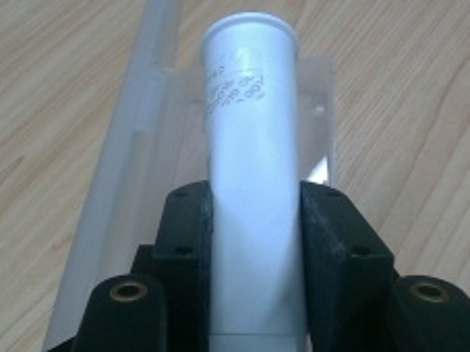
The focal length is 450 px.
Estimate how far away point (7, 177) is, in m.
0.22
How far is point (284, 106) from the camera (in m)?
0.11
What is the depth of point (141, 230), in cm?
18.7
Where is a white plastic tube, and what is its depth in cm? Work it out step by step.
Position in the image: (251, 154)
Edges: (214, 207), (298, 206)
Apparent size = sqrt((298 - 214)^2 + (207 - 206)^2) = 84 px
Physical size ≈ 1.9 cm
Distance = focal length * physical size / apparent size = 450 * 1.9 / 84 = 10.2 cm
